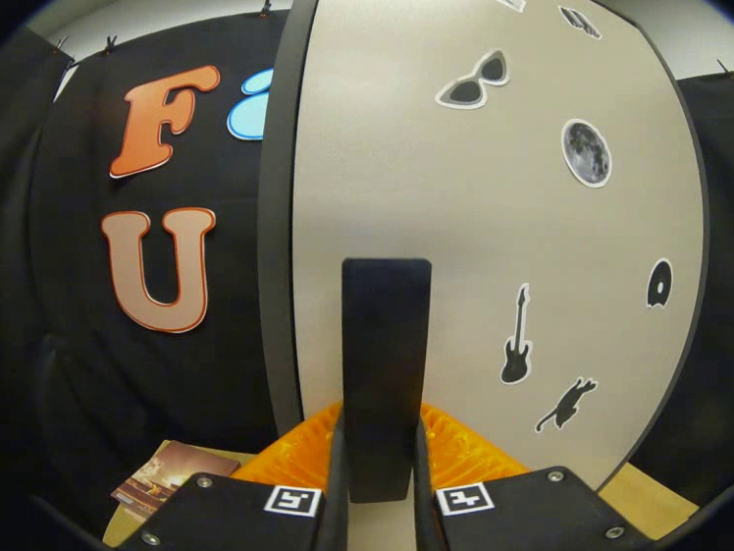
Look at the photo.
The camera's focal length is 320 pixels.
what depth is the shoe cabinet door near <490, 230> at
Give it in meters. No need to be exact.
Approximately 0.14 meters.
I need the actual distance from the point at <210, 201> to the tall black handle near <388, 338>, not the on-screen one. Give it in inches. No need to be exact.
My estimate is 21 inches.
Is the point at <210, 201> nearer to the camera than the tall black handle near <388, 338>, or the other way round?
I'd say the tall black handle near <388, 338>.
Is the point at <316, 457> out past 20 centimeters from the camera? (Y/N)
N
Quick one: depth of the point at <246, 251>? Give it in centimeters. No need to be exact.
Around 52 centimeters.
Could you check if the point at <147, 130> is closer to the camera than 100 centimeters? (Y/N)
Y
